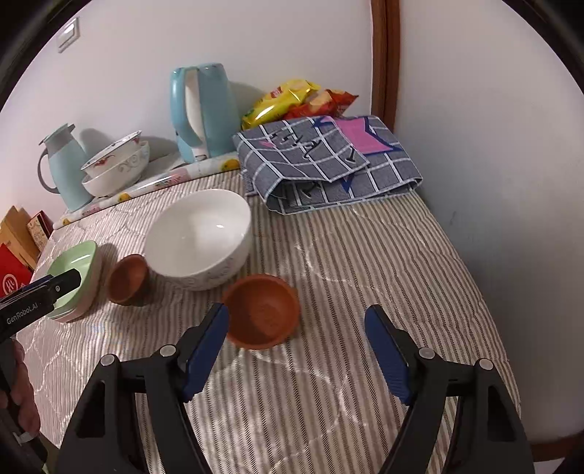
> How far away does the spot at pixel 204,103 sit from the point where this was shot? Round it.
The camera is 32 centimeters from the spot at pixel 204,103.
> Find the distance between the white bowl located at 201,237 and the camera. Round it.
The depth is 26 centimeters.
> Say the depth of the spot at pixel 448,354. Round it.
17 centimeters from the camera.
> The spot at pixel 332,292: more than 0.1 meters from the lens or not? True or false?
true
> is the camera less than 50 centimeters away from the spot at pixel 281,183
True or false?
true
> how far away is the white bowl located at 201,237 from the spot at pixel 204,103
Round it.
27 centimeters or so.
